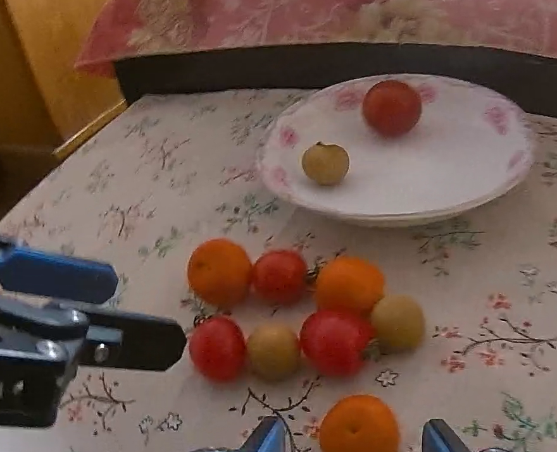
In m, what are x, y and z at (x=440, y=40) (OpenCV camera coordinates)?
(0.123, -0.155, 0.347)

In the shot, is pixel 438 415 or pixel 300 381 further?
pixel 300 381

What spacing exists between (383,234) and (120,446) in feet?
0.614

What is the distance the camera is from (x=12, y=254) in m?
0.163

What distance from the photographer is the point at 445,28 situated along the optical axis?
1.118 feet

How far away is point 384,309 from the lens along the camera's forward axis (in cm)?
20.8

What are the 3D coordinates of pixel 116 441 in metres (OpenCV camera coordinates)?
(-0.085, 0.102, 0.209)

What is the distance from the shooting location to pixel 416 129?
1.107 feet

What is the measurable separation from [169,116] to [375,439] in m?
0.403

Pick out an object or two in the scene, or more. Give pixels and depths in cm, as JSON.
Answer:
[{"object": "wooden cabinet", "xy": [32, 8], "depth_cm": 72.4}]

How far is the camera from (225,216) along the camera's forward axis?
12.78 inches

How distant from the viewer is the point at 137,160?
0.422m

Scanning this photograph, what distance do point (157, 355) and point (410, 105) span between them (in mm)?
238

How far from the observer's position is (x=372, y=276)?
0.220 metres

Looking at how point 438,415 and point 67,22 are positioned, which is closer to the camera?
point 438,415

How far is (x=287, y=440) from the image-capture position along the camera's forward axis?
0.625ft
